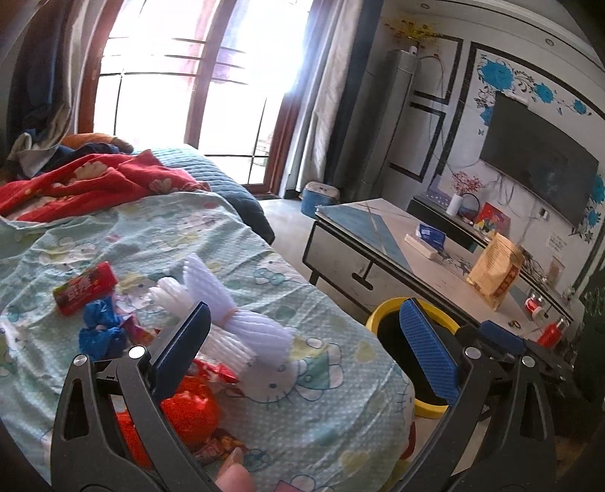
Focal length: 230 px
Prompt: With the tan bag at [495, 272] as zero, what's the depth of the white strip at [419, 243], in m? Roughly is fine.
Response: 0.25 m

Prompt: Tell me the distance between the low table at [390, 249] and the tan bag at [495, 272]. (Unit: m) Roughly is fine.
Response: 0.45 m

Prompt: Figure out whether the low table at [390, 249] or the bed at [234, 242] is nearer the camera.
Response: The bed

Prompt: Range to pixel [252, 302], in m? Roughly is fine.
Response: 0.28 m

Prompt: Camera distance of pixel [302, 159], in m? Roughly is fine.
Response: 1.91 m

Prompt: Along the viewing direction, how far away is pixel [373, 396], in m? Roughly is fine.
Response: 0.20 m

Prompt: Measure how far the bed at [234, 242] and the white strip at [419, 243] are from each other. (Unit: m) Roughly is fine.
Response: 0.80 m

Prompt: How much distance separates the camera from pixel [406, 351], in m? Roughly is fine.
Response: 0.48 m

